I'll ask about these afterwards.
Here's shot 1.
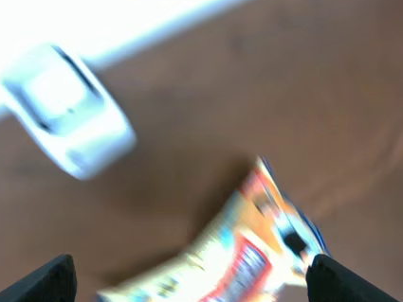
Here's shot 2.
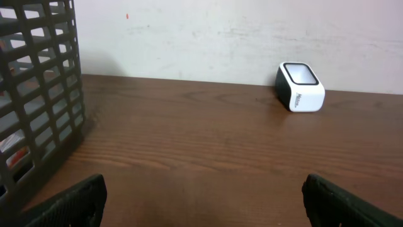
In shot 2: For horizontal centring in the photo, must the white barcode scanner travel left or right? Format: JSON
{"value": "left"}
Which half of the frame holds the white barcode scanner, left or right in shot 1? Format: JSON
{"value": "left"}
